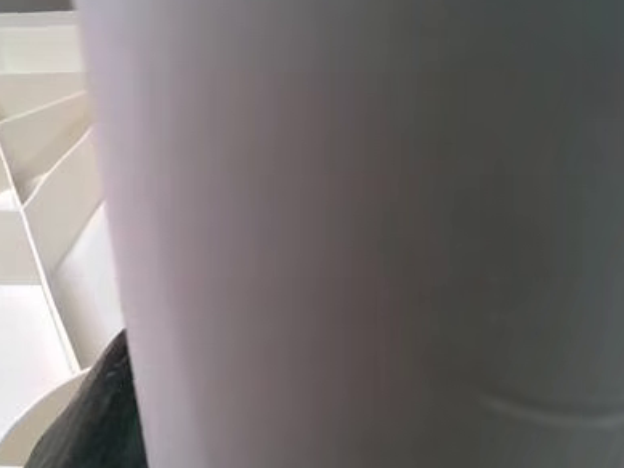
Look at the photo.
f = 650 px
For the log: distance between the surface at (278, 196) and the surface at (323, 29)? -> 12 millimetres.
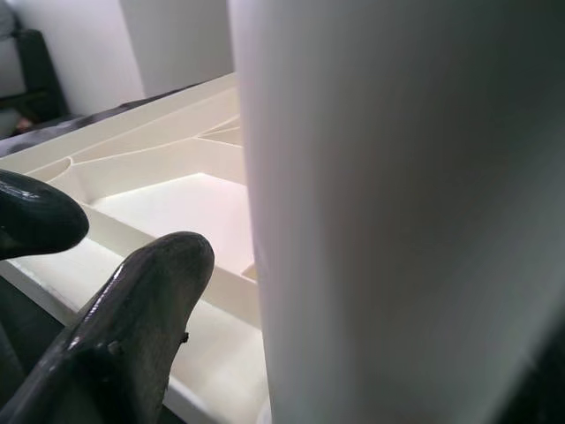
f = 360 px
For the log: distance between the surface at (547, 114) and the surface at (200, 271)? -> 83 millimetres.
